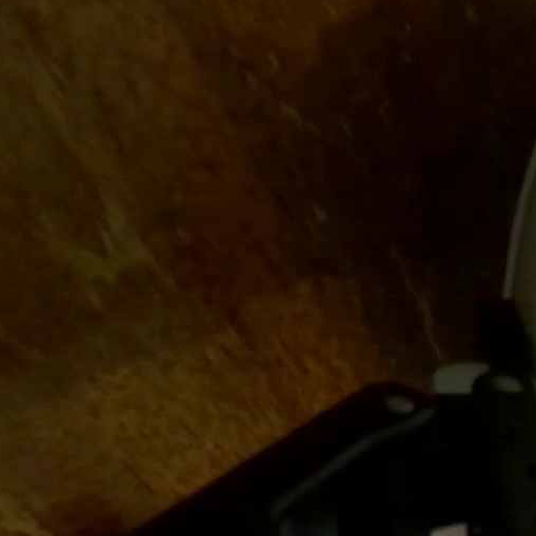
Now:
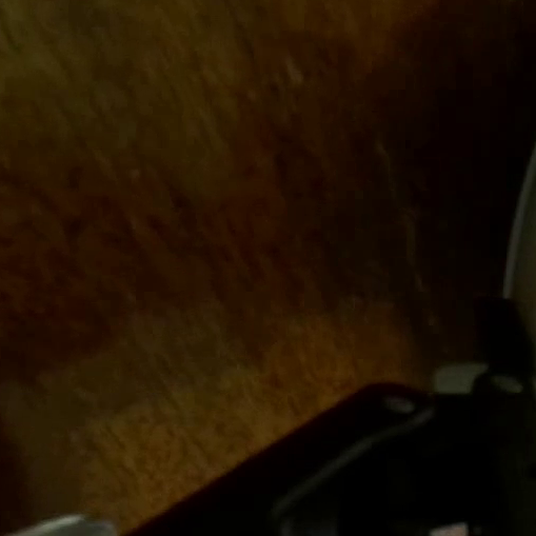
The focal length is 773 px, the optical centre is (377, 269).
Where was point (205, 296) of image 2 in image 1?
[264, 399]
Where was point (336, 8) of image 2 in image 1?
[345, 158]
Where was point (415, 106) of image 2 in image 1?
[417, 215]
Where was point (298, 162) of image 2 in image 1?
[326, 281]
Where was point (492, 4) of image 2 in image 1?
[473, 118]
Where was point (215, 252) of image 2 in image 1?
[268, 364]
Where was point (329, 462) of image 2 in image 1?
on the gripper
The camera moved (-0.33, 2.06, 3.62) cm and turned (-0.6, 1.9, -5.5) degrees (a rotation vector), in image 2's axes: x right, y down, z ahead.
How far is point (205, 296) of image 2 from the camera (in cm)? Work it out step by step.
Match in image 1: (264, 399)
Lens distortion: small
Without the rotation = (264, 399) rotated by (0.6, -1.9, 5.5) degrees = (226, 379)
Shift in y = 379 - 296 = 83 px
Pixels from centre = 379 - 269 = 110 px
Depth = (focal length * move down - pixels from centre * move ahead) / shift = (773 * 2.06 - 110 * 3.62) / 83 = (1592.38 - 398.2) / 83 = 1194.18 / 83 = 14.4 cm
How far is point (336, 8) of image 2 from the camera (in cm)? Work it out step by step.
Match in image 1: (345, 158)
Lens distortion: small
Without the rotation = (345, 158) rotated by (0.6, -1.9, 5.5) degrees = (330, 146)
Shift in y = 146 - 8 = 138 px
Pixels from centre = 146 - 269 = -123 px
Depth = (focal length * move down - pixels from centre * move ahead) / shift = (773 * 2.06 - (-123) * 3.62) / 138 = (1592.38 - (-445.26)) / 138 = 2037.64 / 138 = 14.8 cm
